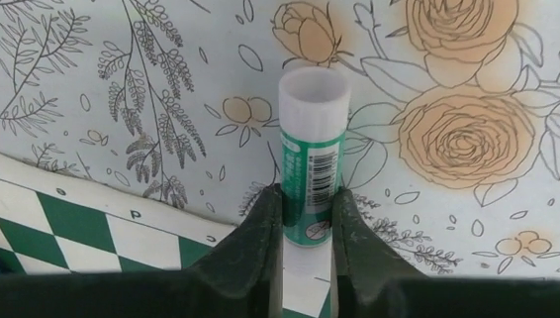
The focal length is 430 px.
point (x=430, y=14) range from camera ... 101 mm
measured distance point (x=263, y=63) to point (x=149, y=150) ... 68 mm
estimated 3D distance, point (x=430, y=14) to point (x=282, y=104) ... 43 mm
